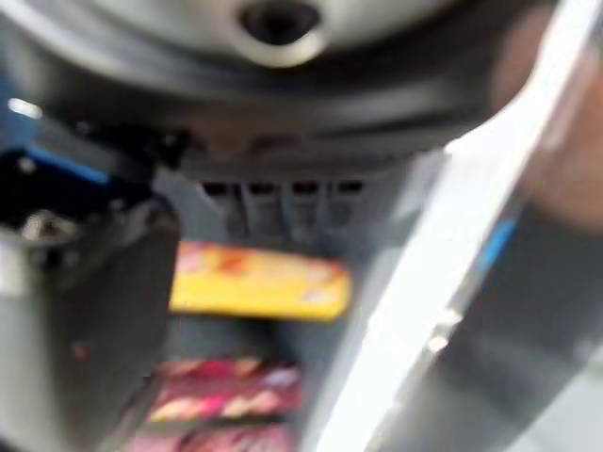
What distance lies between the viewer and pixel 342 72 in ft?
0.15

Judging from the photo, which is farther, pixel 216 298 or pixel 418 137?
pixel 216 298

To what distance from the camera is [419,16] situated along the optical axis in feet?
0.13

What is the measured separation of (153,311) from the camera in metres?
0.10

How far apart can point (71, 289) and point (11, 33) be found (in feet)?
0.17

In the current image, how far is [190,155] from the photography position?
2.69 inches

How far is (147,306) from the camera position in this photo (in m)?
0.09

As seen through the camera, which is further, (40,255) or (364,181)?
(364,181)

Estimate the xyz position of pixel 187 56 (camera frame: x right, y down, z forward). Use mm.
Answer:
(-17, -27, 43)

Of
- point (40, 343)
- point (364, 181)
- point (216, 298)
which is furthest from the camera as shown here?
point (216, 298)

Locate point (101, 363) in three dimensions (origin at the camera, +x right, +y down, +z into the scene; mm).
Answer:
(-59, 38, 84)

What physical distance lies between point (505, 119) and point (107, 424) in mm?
239

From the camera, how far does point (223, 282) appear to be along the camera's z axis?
272 millimetres

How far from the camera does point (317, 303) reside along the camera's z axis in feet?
0.97

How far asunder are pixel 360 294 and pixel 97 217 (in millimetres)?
251

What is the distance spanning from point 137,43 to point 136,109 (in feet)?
0.04

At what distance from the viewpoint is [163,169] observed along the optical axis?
75 mm

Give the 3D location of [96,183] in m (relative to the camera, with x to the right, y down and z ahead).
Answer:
(-0.051, -0.013, 0.071)

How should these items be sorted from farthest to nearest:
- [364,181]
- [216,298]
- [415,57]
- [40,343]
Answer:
[216,298] → [364,181] → [40,343] → [415,57]

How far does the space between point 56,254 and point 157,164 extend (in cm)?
3.0

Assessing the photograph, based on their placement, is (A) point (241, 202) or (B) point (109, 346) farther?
(A) point (241, 202)

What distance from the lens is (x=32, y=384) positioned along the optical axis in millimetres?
72

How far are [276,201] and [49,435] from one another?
102 millimetres
